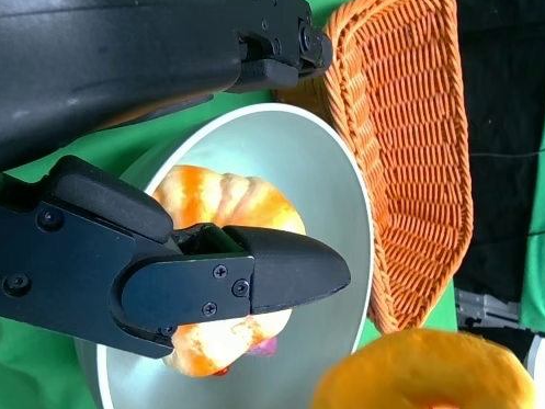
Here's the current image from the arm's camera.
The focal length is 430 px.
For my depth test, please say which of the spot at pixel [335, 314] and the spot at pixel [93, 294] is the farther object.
the spot at pixel [335, 314]
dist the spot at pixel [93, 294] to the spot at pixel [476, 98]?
88 centimeters
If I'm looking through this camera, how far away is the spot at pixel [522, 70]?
76 centimeters
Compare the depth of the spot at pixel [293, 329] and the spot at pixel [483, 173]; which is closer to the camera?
the spot at pixel [293, 329]
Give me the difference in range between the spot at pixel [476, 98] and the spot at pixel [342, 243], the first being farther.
51 centimeters
